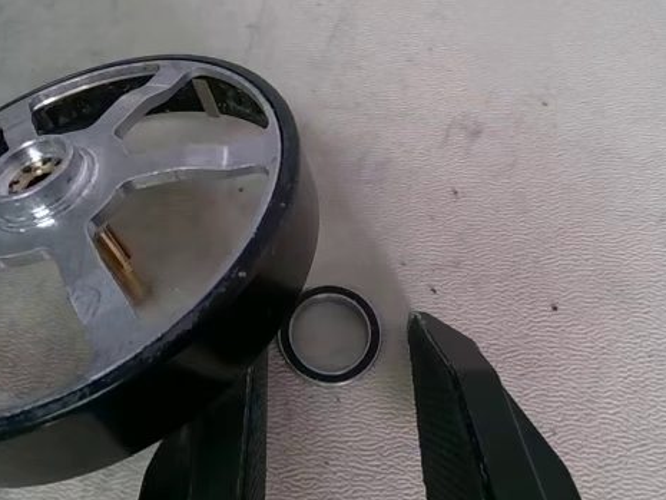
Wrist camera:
Q1. Is the distance from the camera to point (615, 413) smaller than the distance from the camera to point (499, 141)?
1) No 2) Yes
A1. 2

Q2. Depth estimate for point (131, 142), please.
1) 131 mm 2) 62 mm 3) 583 mm 4) 277 mm
A2. 1

Q3. Which one is closer to the lens, point (254, 171) or point (199, 338), in this image?
1) point (254, 171) 2) point (199, 338)
A3. 2

Q4. Would point (464, 126) be more than 90 mm from the camera in this shot?
1) Yes 2) No
A4. 1

Q5. So is point (534, 398) further from the camera than 50 mm, would you say?
1) Yes 2) No
A5. 1

Q6. Any idea how far point (499, 141) is from point (615, 413)?
1) 120 mm 2) 64 mm
A6. 2

